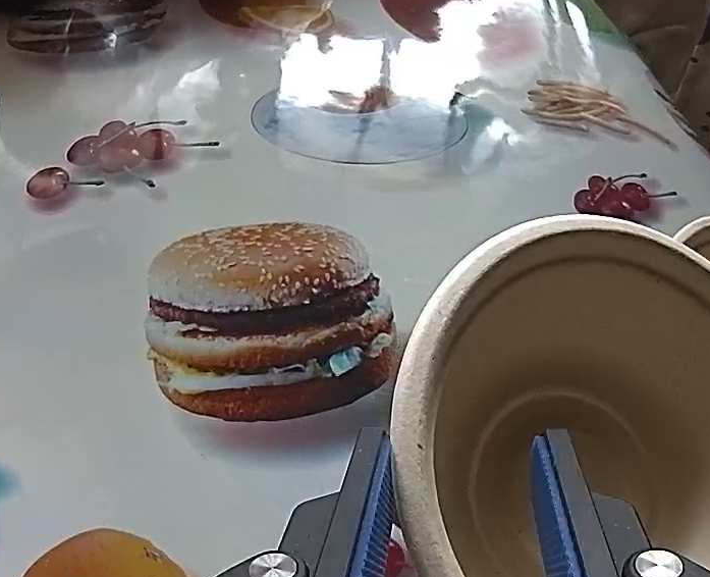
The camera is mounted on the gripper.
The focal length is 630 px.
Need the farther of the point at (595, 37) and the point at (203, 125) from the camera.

the point at (595, 37)

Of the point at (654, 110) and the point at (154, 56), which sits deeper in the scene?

the point at (654, 110)

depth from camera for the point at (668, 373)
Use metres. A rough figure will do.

0.17 m

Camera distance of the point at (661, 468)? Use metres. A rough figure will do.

0.17 m

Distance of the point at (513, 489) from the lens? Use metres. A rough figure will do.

0.16 m

